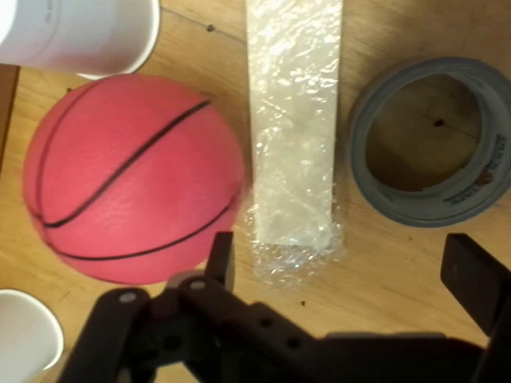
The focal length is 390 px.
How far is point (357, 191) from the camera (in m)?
0.271
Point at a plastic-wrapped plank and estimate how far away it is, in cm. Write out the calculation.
Position in the image: (293, 126)
Edge pixels: (250, 138), (335, 138)
Span in pixels = 335 - 250 = 85 px
Actual span: about 5.5 cm
Distance = focal length * actual span / span in pixels = 390 * 5.5 / 85 = 25.2 cm
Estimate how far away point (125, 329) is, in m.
0.095
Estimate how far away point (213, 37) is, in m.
0.253
